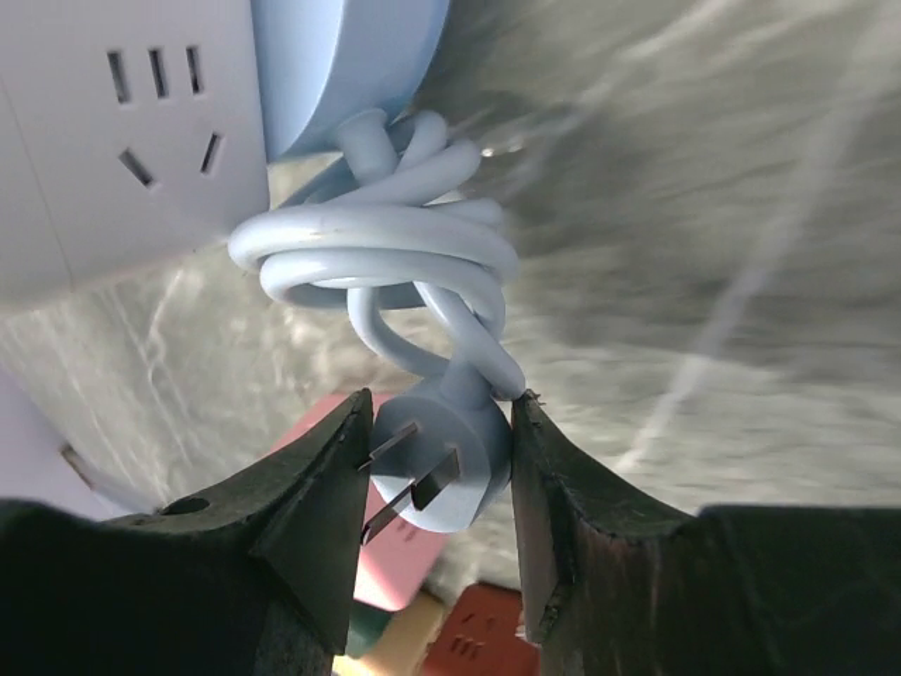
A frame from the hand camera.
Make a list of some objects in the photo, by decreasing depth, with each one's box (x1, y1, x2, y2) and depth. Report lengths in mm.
1. beige block: [332, 592, 446, 676], 319 mm
2. red brown box: [422, 583, 539, 676], 265 mm
3. pink block: [273, 394, 446, 611], 204 mm

